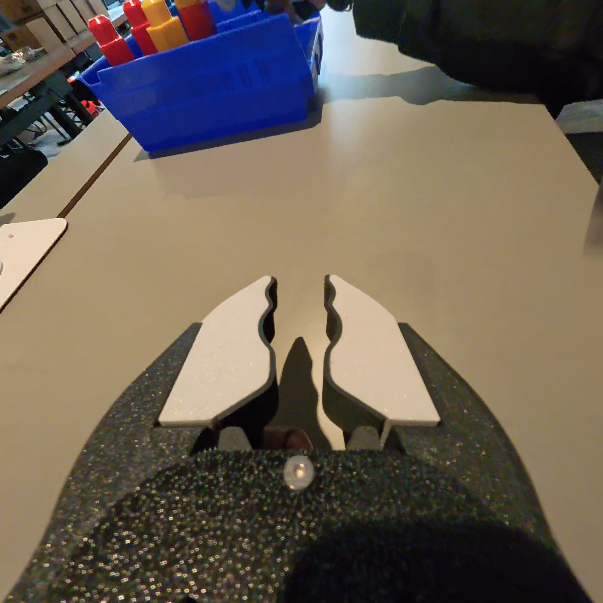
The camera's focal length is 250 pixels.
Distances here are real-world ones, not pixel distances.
Euclidean distance point (1, 54) to point (326, 59):
195 inches
farther from lens, point (573, 28) or point (552, 284):
Point (573, 28)
viewer distance to point (326, 59):
17 inches
3D dist point (573, 28) to point (431, 19):
5 inches
distance from point (359, 237) to point (552, 284):
5 inches
camera depth of point (431, 19):
10 inches
estimated depth of point (1, 54):
116 inches
